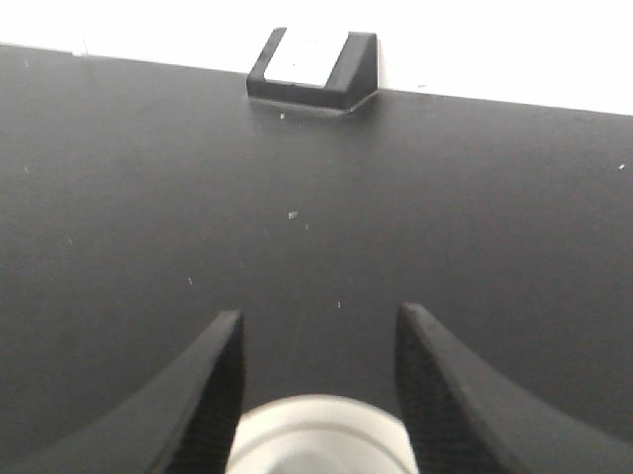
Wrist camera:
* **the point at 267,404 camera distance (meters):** 0.255
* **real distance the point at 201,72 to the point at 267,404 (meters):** 0.618
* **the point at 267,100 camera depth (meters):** 0.629
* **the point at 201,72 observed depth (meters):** 0.758
